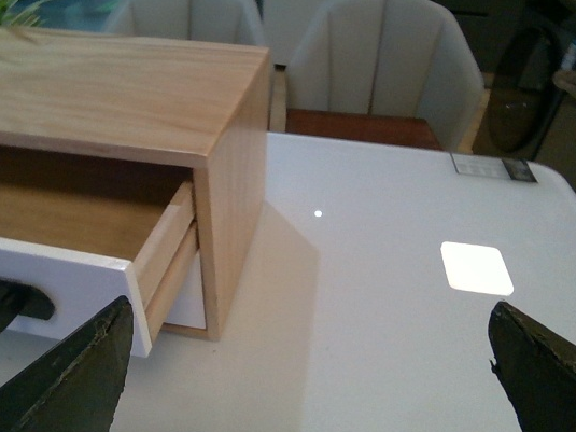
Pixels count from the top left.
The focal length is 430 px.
Q: From where the camera stands, is the drawer at <47, 267> or the spot at <169, 0> closer?
A: The drawer at <47, 267>
Q: From where the camera stands, is the spot at <156, 8> or the handle at <1, 315> closer?
A: The handle at <1, 315>
Q: From where the camera stands, is the spot at <292, 332> or the spot at <560, 184> closer?
A: The spot at <292, 332>
Q: From where the camera stands, is the spot at <563, 393> or the spot at <150, 254> closer?
A: The spot at <563, 393>
Q: What is the Euclidean distance between the handle at <1, 315> and the drawer at <47, 267>? Roughly is fine. Say it as you would aloud.
A: Forty millimetres
Q: How far away from the viewer does the spot at <453, 173> sit? Roughly is fine. Say it as you would aloud.
A: Seven hundred fifty-four millimetres
Q: I'd like to know the distance between the spot at <453, 173> and the spot at <169, 0>. Roughly is fine. Say it as you would aloud.
A: Eight hundred eighty-four millimetres
